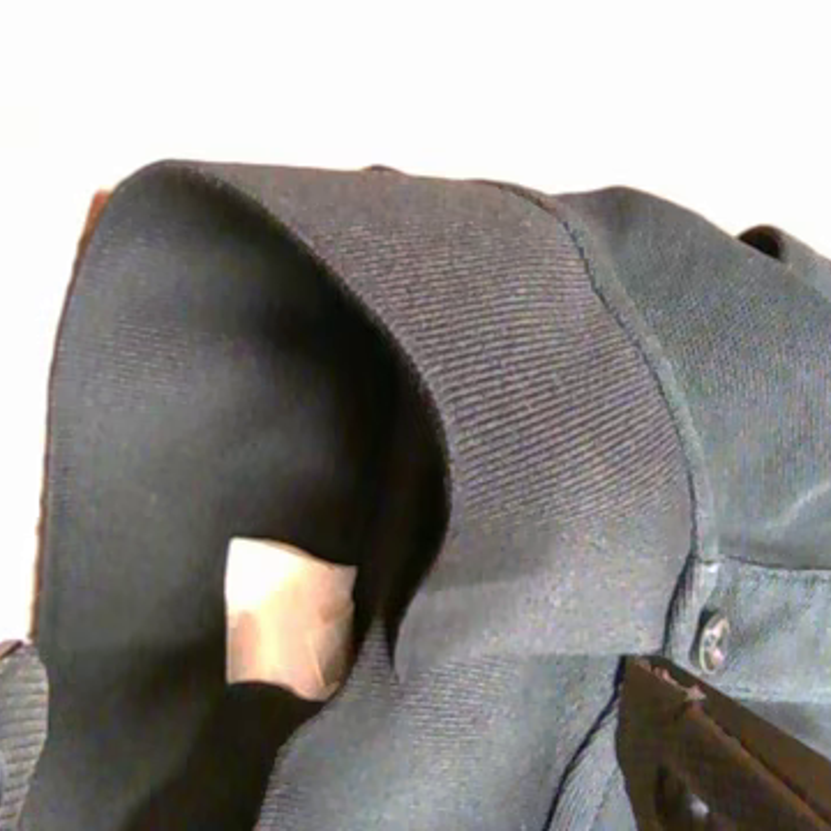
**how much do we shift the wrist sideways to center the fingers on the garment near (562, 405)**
Right 3 centimetres.

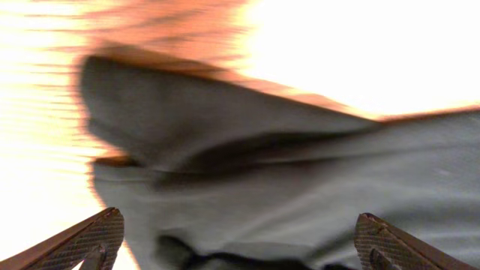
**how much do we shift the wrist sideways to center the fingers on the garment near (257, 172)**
Right 1 centimetre.

